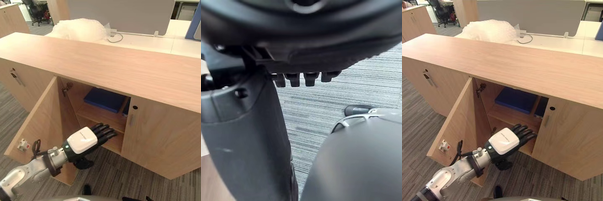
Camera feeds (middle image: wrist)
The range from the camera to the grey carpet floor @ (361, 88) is 0.55 meters.
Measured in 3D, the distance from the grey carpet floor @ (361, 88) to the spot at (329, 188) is 0.53 meters.
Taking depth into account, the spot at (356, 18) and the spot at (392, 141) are 0.12 meters apart.
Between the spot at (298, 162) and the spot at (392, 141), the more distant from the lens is the spot at (298, 162).
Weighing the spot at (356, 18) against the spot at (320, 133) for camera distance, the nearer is the spot at (356, 18).
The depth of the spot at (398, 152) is 0.11 meters.
